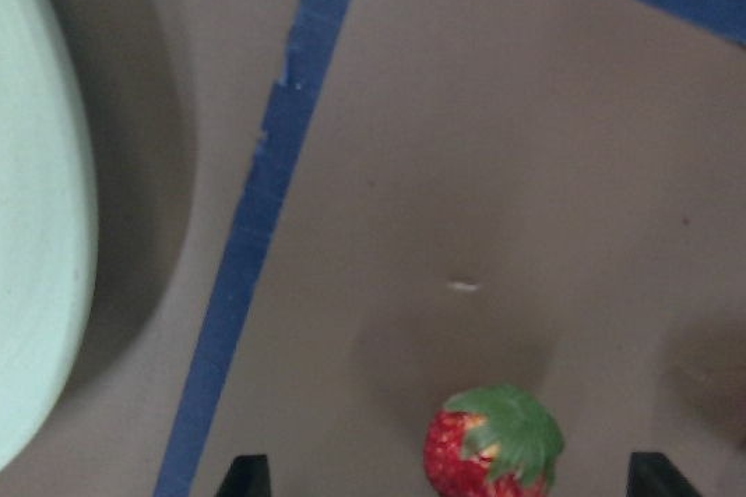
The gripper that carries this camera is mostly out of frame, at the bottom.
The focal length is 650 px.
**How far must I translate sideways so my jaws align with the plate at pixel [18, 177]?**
Left: 0.095 metres.

